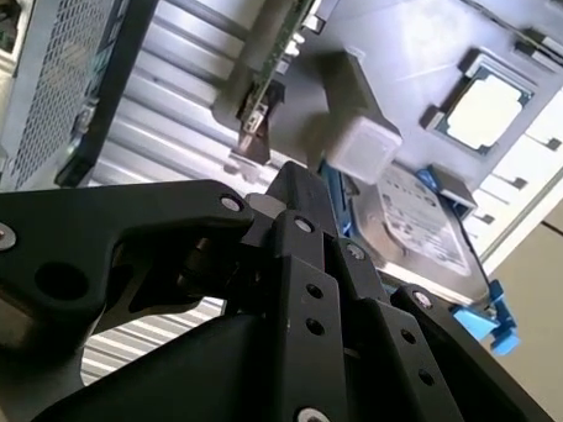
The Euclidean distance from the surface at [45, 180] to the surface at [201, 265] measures 24.2 cm.
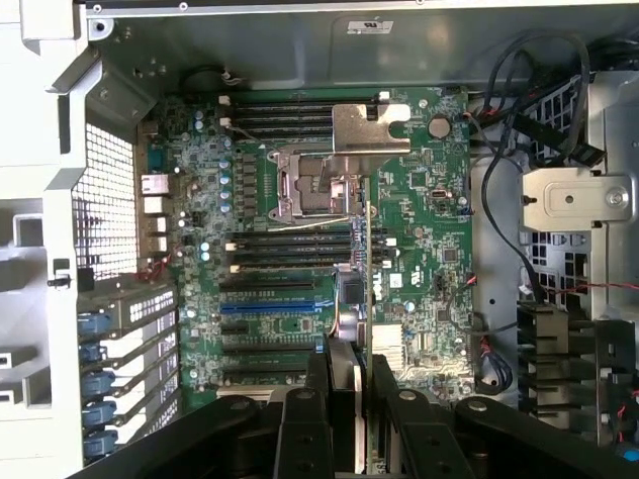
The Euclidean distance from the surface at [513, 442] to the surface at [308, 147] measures 32.2 cm.
